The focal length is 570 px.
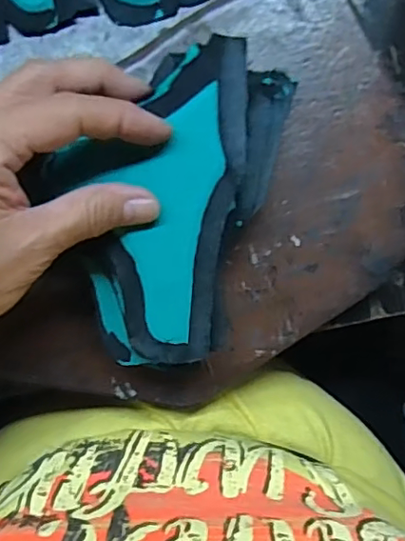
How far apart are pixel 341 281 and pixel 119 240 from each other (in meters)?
0.128

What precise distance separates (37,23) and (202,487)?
255mm

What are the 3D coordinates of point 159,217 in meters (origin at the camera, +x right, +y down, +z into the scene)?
(-0.020, -0.023, 0.253)

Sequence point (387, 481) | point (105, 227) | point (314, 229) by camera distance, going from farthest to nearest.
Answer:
point (387, 481)
point (314, 229)
point (105, 227)

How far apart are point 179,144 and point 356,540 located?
17.7 centimetres

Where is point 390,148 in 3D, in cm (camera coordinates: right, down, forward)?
(9.8, -6.3, 32.0)

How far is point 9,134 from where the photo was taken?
20.9 centimetres

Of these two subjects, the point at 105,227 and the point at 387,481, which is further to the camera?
the point at 387,481

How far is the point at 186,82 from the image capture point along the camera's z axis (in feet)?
0.863

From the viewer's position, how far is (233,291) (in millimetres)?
308

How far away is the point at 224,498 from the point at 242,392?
9.3 cm

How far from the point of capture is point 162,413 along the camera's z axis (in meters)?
0.320

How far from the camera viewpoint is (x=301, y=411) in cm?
34.3

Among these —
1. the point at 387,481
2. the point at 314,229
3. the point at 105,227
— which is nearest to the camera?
the point at 105,227

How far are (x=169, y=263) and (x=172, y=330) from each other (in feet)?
0.101

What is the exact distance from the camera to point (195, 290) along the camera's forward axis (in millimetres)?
257

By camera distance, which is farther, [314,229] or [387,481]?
[387,481]

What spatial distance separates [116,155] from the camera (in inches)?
10.50

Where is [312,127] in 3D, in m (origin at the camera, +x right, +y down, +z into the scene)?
(0.056, -0.074, 0.314)

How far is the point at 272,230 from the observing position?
0.312 meters

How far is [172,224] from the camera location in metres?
0.254

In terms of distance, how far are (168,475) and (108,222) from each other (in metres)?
0.120
